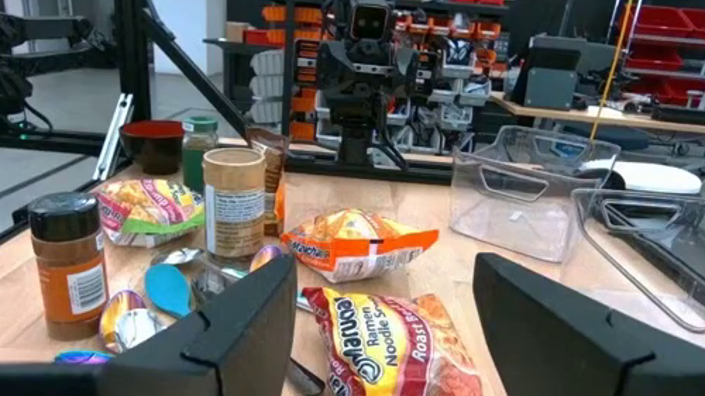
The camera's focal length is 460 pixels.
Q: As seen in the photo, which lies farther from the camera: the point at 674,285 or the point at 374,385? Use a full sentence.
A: In terms of distance to the camera, between the point at 674,285 and the point at 374,385 the larger belongs to the point at 674,285.
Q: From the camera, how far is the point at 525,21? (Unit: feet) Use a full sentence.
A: In this image, the depth of the point at 525,21 is roughly 12.6 feet.
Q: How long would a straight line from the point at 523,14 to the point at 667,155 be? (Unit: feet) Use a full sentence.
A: The vector from the point at 523,14 to the point at 667,155 has a length of 5.2 feet.
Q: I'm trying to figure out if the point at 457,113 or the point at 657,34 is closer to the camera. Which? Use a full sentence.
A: Checking the point at 457,113 against the point at 657,34, the one with less depth is the point at 457,113.
